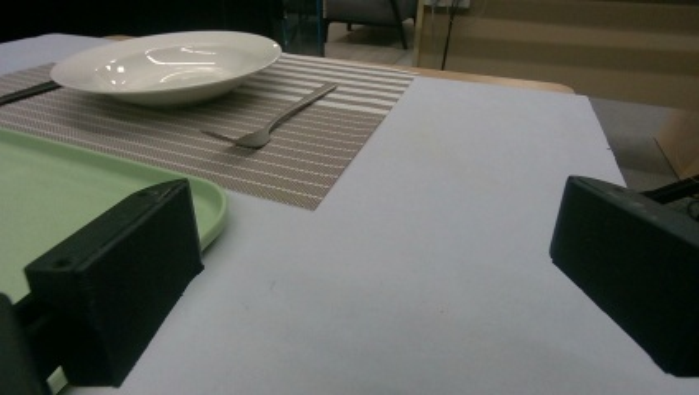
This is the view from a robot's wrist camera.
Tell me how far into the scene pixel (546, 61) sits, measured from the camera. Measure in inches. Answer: Roughly 52.9 inches
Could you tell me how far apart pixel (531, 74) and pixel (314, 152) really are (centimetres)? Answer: Roughly 140.1 centimetres
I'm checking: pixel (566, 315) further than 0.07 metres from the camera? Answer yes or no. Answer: Yes
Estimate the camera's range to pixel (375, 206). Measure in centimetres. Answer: Roughly 22.2 centimetres
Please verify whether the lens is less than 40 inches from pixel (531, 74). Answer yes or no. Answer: No
